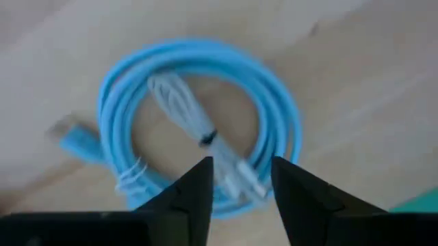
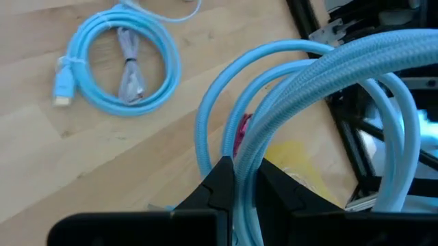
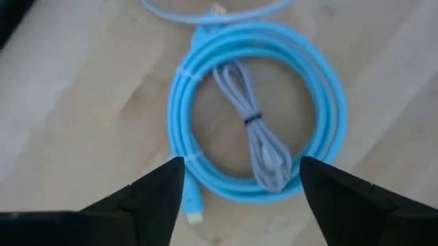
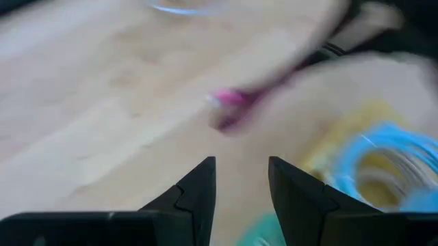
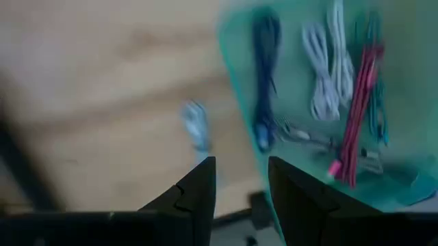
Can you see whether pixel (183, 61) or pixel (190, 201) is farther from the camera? pixel (183, 61)
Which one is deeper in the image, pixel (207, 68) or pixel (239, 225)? pixel (239, 225)
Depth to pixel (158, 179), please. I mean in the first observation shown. 7.2 inches
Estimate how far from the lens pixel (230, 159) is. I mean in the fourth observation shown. 13.0 inches
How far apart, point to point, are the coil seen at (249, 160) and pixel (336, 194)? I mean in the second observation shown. 23.0 inches
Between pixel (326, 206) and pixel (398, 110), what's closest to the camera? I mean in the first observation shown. pixel (326, 206)
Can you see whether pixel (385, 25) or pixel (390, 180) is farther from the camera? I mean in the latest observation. pixel (390, 180)
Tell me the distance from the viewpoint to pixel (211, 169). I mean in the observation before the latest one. 3.5 inches
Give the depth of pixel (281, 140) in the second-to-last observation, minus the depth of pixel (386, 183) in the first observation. 5.8 inches
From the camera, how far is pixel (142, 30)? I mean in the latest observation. 9.1 inches
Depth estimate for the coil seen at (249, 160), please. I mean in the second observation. 3.5 inches
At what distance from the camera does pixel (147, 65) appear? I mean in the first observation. 5.4 inches
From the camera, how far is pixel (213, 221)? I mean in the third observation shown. 7.6 inches
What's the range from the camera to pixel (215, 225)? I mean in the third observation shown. 7.6 inches
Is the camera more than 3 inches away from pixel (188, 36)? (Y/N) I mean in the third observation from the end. Y
